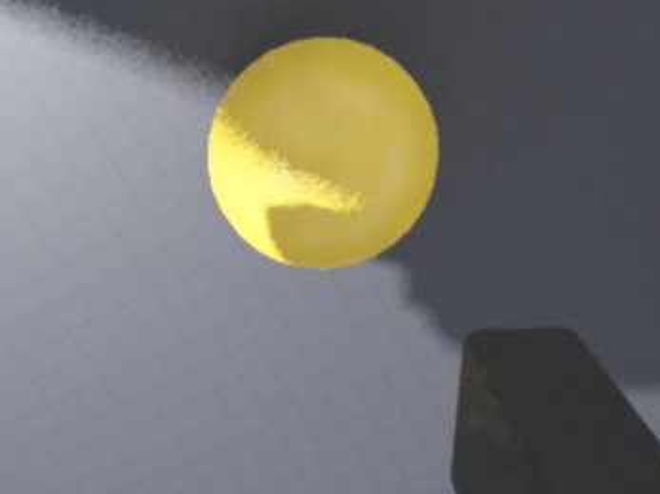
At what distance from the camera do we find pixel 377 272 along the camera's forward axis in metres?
0.276

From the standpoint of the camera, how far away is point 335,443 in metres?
0.299

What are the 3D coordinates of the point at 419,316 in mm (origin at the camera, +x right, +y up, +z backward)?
(27, -21, -283)

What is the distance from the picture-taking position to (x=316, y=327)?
0.924 ft

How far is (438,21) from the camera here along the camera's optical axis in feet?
0.821

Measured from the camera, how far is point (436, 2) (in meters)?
0.248

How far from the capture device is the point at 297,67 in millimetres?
210

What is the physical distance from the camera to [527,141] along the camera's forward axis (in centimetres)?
26.5

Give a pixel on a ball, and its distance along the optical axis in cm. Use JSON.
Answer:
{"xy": [324, 152], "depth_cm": 20.3}

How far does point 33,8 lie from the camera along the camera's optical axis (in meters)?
0.238

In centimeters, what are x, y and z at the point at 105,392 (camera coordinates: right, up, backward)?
(-7.2, -4.7, -28.4)

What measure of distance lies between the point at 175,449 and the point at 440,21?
156 millimetres
